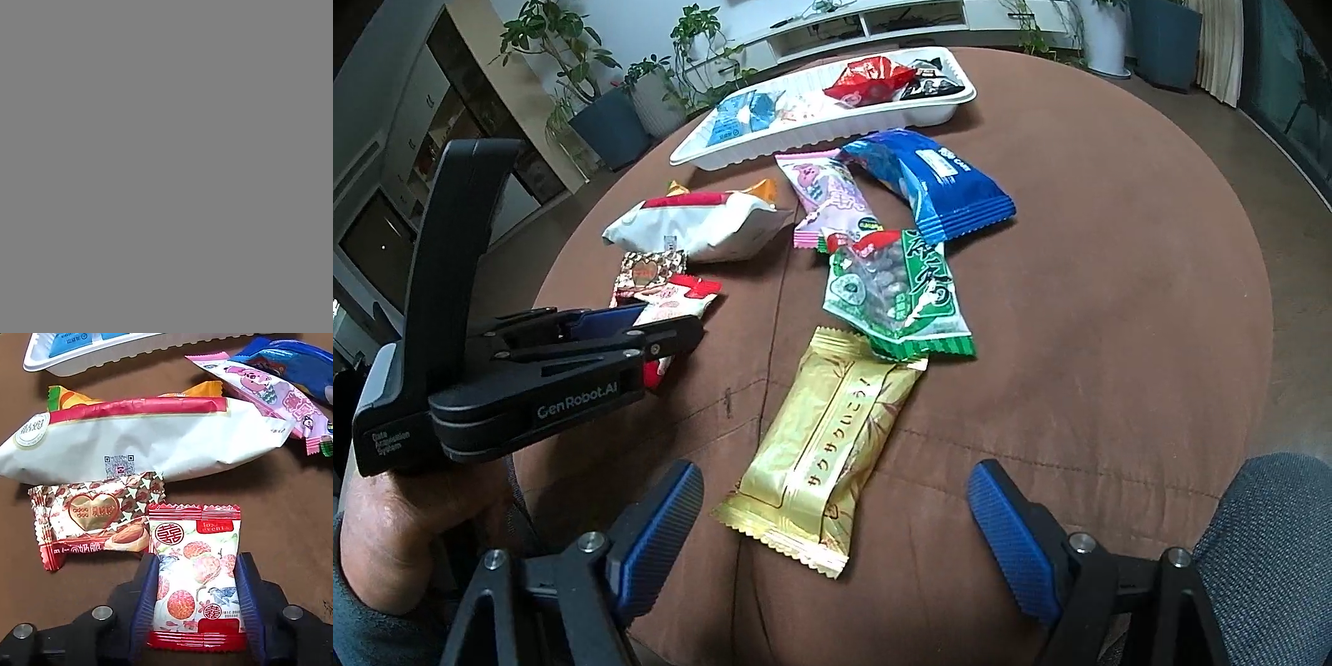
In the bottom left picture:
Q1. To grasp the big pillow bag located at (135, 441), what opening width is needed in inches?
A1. Something like 1.6 inches.

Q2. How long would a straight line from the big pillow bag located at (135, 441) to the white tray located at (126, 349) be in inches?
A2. It comes to 5.4 inches.

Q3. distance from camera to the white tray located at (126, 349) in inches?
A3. Around 8.6 inches.

